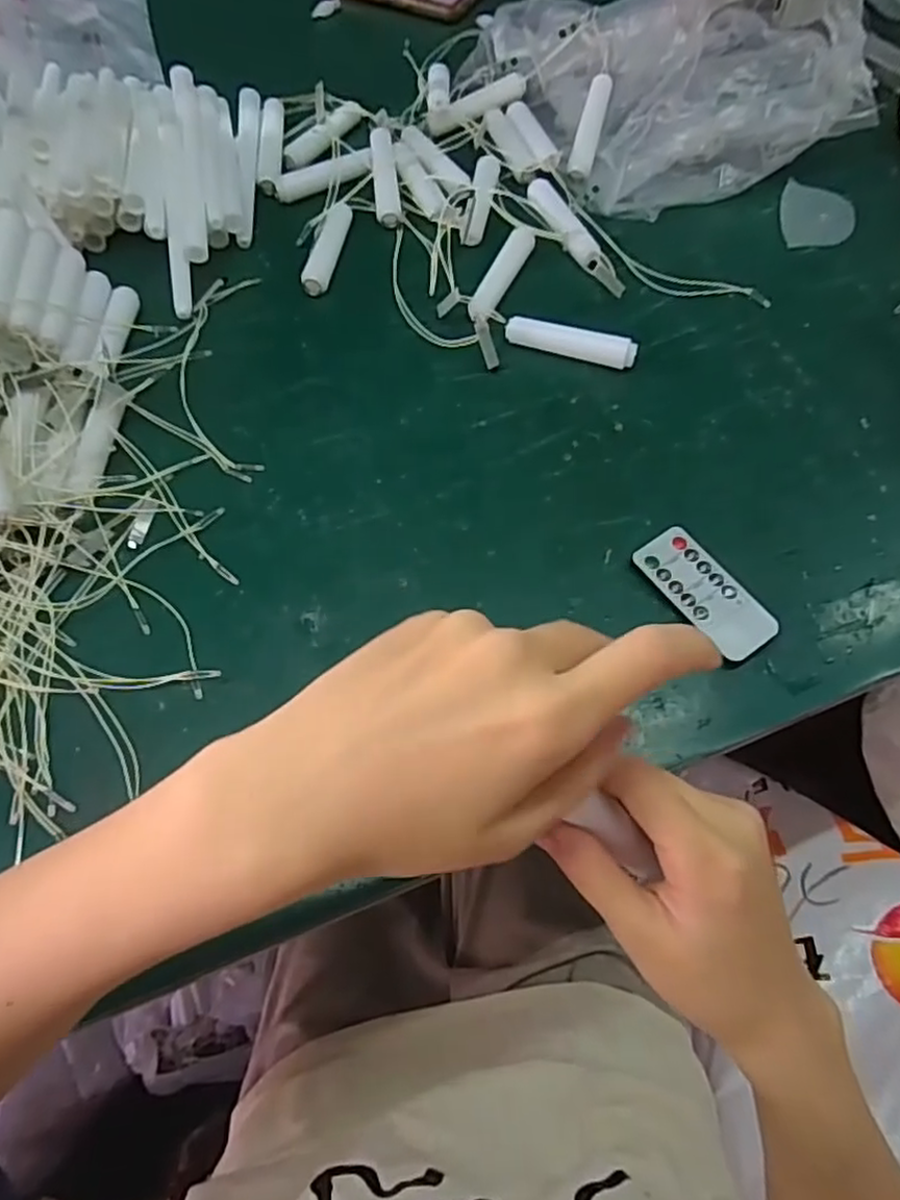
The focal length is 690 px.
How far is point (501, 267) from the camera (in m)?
0.500
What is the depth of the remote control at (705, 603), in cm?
39.4
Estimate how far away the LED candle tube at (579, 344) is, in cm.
47.6
